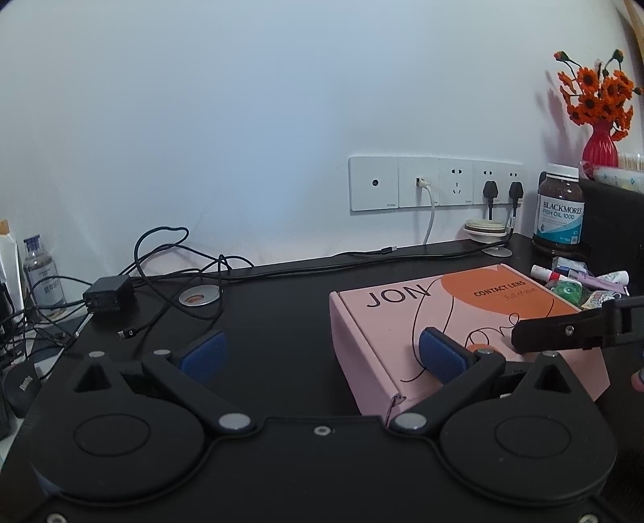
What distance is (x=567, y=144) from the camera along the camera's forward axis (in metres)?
0.57

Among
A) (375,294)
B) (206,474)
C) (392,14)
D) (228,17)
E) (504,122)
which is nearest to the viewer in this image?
(206,474)

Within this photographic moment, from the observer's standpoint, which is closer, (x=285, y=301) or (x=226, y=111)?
(x=285, y=301)

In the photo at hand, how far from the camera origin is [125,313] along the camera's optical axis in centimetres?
31.8

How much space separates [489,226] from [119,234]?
65.0cm

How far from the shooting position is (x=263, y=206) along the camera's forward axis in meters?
0.46

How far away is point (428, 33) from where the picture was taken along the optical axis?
1.383ft

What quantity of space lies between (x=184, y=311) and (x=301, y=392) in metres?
0.19

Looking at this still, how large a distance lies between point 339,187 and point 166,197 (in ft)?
0.91

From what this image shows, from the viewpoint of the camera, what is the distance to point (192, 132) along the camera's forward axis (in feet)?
1.30

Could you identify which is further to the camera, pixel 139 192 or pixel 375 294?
pixel 139 192

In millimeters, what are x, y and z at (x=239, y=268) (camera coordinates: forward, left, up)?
(451, 128, -10)

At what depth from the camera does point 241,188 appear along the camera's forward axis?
0.44m

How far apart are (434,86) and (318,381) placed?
1.714ft

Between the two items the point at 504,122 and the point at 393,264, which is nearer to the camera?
the point at 393,264

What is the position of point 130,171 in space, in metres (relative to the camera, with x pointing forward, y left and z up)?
(0.387, 0.302, 0.141)

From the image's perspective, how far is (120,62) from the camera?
12.68 inches

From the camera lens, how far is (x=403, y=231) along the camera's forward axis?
20.62 inches

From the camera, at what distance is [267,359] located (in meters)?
0.24

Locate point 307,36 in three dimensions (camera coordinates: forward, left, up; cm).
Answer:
(38.7, 2.5, 36.7)

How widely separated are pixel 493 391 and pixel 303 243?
425mm

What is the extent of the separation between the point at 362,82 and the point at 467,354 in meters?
0.47

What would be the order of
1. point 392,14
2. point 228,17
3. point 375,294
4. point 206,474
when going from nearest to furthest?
point 206,474 < point 375,294 < point 228,17 < point 392,14
